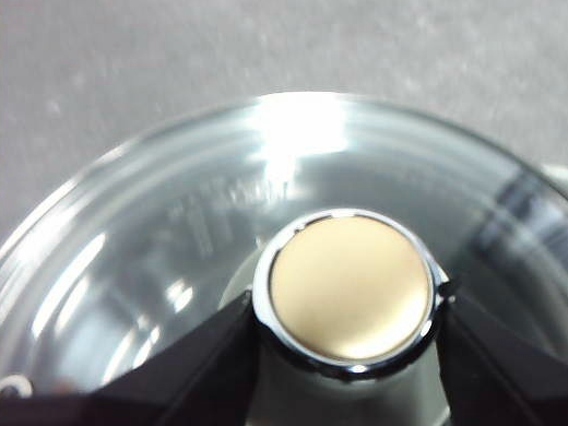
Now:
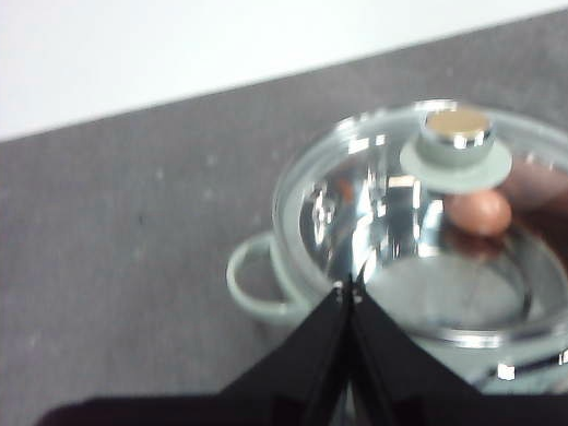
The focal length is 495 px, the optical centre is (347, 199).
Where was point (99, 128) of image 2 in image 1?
out of view
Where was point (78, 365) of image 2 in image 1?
out of view
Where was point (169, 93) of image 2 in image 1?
out of view
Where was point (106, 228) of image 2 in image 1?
out of view
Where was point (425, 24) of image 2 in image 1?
out of view
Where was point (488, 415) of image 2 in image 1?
on the gripper
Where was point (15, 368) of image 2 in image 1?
out of view
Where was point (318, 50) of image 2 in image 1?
out of view
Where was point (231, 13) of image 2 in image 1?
out of view
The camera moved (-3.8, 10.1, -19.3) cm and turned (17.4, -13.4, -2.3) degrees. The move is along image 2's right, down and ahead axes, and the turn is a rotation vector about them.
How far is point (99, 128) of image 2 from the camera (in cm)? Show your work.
Same point in image 1: out of view, so can't triangulate
Estimated depth ≈ 72.5 cm
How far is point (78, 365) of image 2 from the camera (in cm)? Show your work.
Same point in image 1: out of view, so can't triangulate
Estimated depth ≈ 41.5 cm
